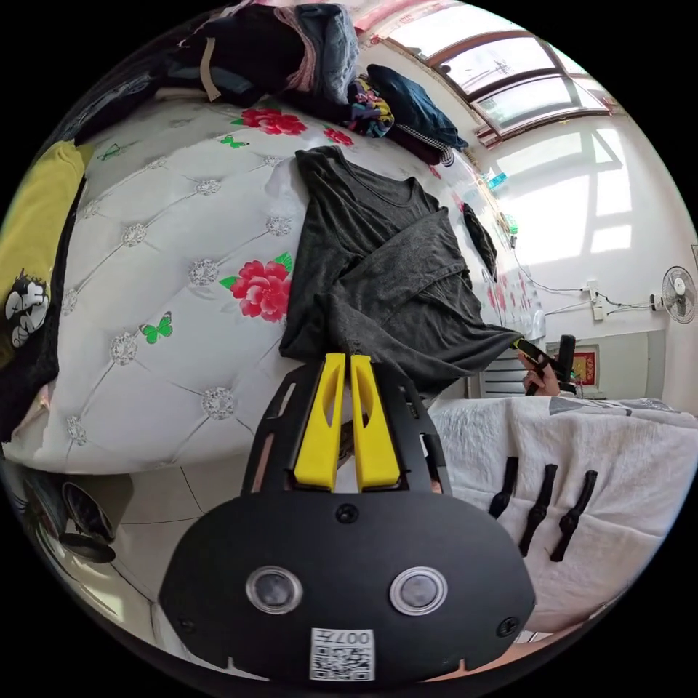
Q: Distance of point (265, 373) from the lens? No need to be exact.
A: Around 22 cm
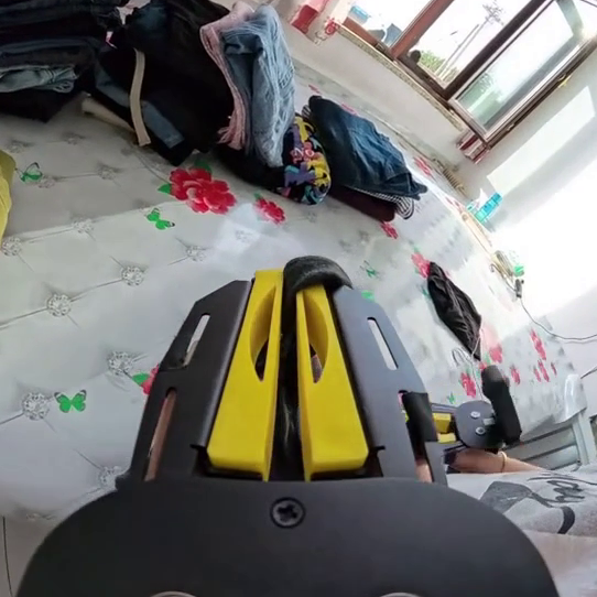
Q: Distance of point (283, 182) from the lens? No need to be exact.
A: Around 73 cm
